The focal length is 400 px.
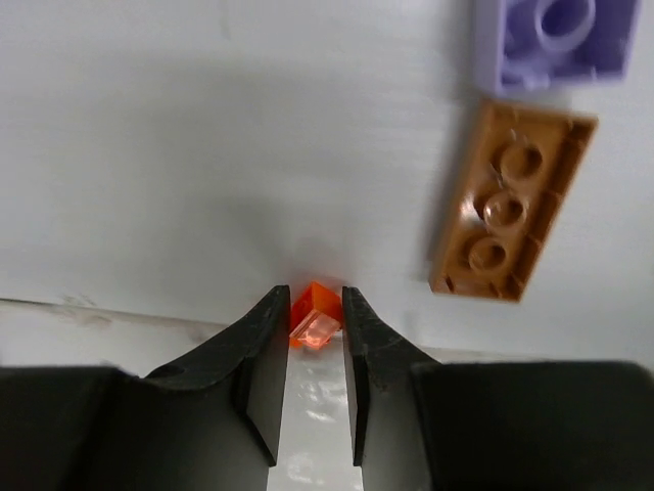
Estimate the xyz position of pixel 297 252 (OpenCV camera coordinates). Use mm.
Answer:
(-12, 0, 146)

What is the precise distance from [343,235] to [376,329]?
1.99 inches

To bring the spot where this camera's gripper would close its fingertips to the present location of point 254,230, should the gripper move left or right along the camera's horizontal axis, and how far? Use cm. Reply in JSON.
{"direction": "left", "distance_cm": 2.1}

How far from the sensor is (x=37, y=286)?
0.509 feet

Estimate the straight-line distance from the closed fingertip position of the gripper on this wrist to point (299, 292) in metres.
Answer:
0.008

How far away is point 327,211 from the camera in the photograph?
0.138 m

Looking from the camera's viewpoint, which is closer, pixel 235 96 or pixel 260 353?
pixel 260 353

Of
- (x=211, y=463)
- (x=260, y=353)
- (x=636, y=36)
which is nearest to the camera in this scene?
(x=211, y=463)

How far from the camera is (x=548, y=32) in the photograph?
97 millimetres

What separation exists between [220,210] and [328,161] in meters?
0.041

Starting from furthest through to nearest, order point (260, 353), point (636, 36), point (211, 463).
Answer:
point (636, 36), point (260, 353), point (211, 463)

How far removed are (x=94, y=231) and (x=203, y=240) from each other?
0.040 metres

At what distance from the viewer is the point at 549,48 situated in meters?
0.096

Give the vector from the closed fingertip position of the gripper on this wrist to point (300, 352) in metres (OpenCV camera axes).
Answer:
(-0.006, 0.026, 0.017)

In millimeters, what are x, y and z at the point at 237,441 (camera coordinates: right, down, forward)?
(-16, 33, 69)

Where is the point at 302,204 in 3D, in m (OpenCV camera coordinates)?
(-0.009, -0.016, 0.137)

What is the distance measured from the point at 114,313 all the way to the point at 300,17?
130mm

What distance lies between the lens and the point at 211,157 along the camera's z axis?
13.0 centimetres

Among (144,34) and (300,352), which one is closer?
(144,34)

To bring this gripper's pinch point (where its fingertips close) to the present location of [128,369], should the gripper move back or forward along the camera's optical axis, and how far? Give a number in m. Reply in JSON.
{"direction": "forward", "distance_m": 0.023}

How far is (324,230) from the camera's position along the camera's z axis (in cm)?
14.2

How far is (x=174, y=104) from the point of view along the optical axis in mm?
122

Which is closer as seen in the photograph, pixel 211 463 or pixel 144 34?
pixel 211 463

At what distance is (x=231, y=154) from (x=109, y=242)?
2.30 inches

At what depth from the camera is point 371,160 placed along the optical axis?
13.0 centimetres

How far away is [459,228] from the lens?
0.436ft

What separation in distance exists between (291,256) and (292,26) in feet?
0.243
